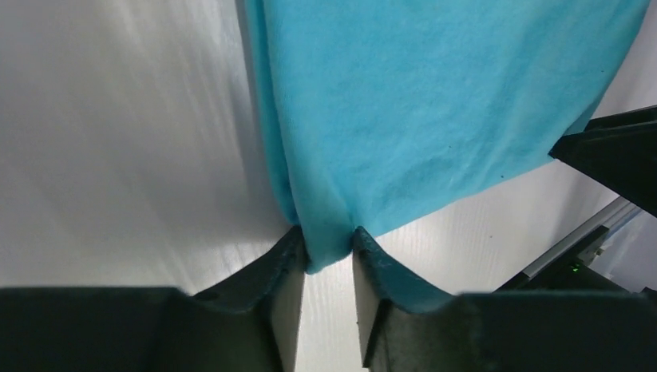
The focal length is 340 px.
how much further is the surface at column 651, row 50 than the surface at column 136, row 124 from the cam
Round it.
18 centimeters, approximately.

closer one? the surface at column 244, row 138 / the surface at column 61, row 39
The surface at column 61, row 39.

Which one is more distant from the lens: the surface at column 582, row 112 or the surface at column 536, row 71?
The surface at column 582, row 112 is more distant.

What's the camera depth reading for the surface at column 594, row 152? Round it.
I'd estimate 20 centimeters.

